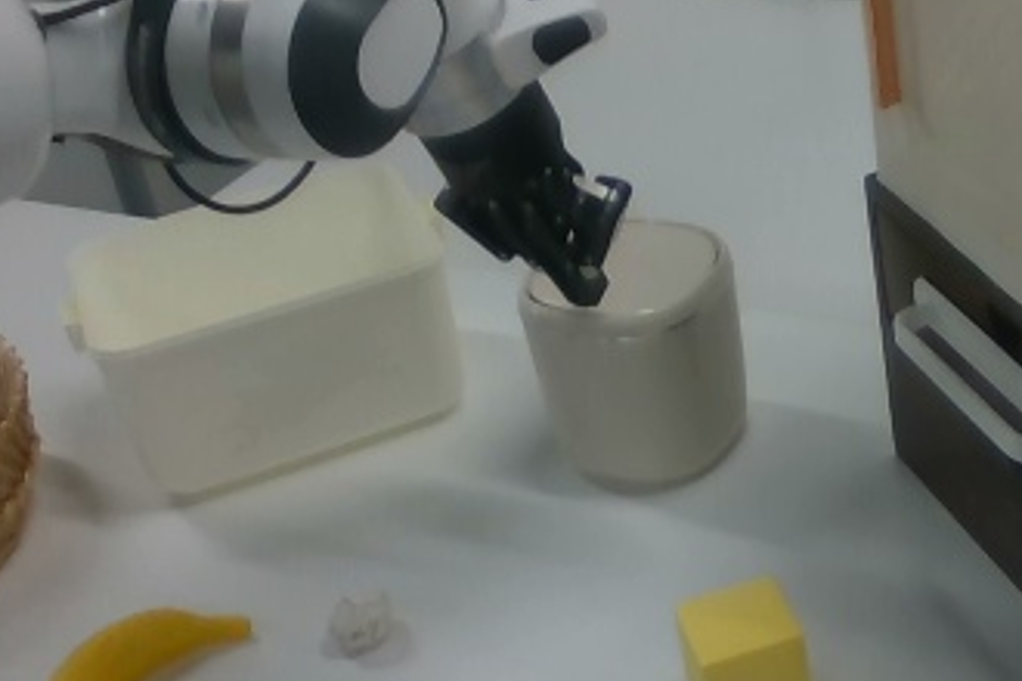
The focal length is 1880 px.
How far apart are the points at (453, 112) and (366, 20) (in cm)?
12.5
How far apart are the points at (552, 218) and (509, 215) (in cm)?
2.7
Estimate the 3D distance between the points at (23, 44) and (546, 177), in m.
0.40
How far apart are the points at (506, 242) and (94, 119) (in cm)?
29.2
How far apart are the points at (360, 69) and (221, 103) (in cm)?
7.1
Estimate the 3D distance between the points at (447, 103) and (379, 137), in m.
0.09
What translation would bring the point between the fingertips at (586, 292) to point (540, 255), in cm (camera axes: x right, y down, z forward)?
-2.5, -2.0, -3.8
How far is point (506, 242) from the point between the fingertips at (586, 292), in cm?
6.3
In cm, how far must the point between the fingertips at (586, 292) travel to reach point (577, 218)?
6.7
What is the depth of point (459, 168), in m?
1.05
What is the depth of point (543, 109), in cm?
105.2
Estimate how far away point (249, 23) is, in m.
0.88
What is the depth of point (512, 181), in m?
1.05
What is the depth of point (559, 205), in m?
1.09
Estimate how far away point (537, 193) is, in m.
1.08
